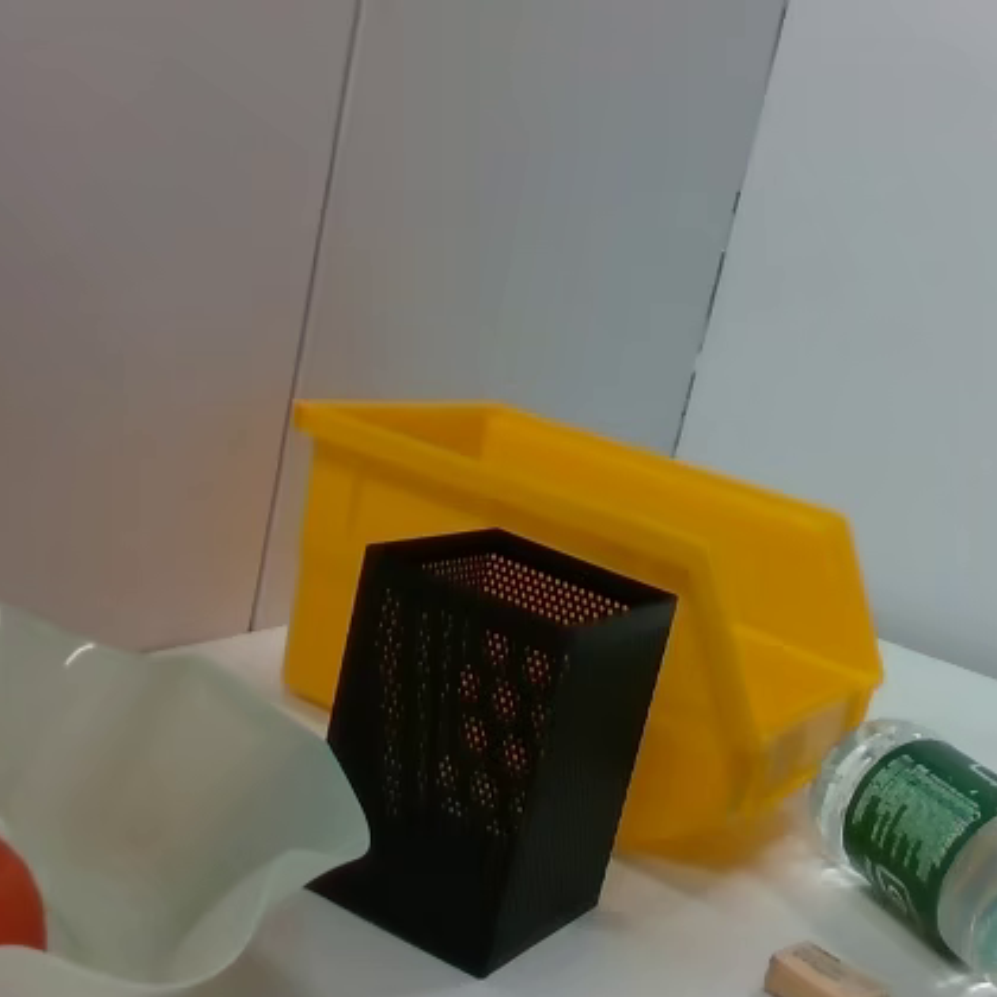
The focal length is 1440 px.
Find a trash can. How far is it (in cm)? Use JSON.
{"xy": [585, 570], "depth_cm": 46.5}
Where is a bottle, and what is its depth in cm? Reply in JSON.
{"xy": [955, 853], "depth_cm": 47.9}
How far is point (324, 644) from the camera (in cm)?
57.8
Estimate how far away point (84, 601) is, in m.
0.569
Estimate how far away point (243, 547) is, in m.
0.640
